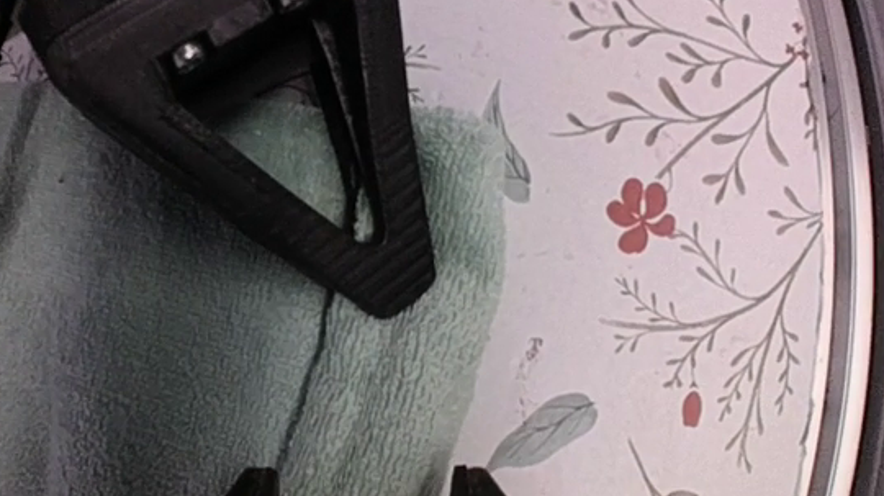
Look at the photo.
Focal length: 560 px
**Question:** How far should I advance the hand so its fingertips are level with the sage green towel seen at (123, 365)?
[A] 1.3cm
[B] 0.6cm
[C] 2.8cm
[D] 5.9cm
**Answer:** C

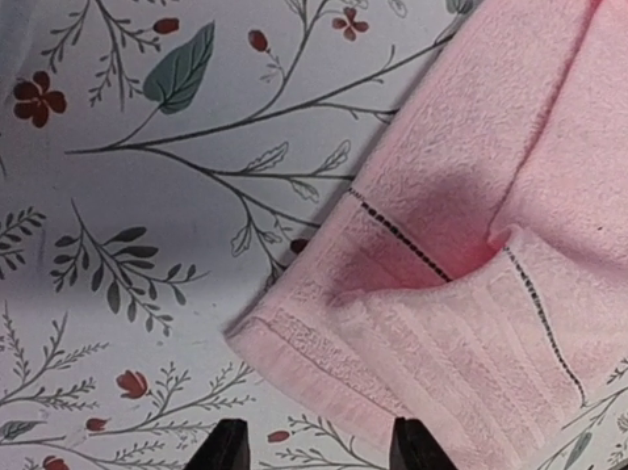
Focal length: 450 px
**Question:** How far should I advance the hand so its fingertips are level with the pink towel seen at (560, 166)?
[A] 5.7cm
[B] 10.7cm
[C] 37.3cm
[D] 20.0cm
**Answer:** B

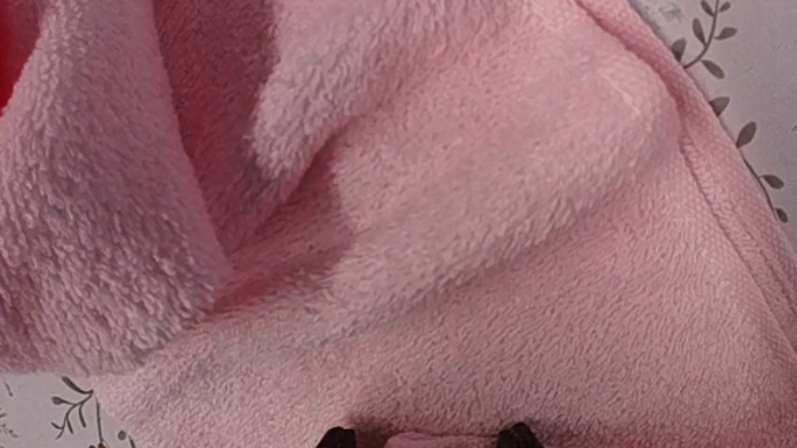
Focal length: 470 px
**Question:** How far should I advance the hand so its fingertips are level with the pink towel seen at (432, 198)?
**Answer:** 1.1cm

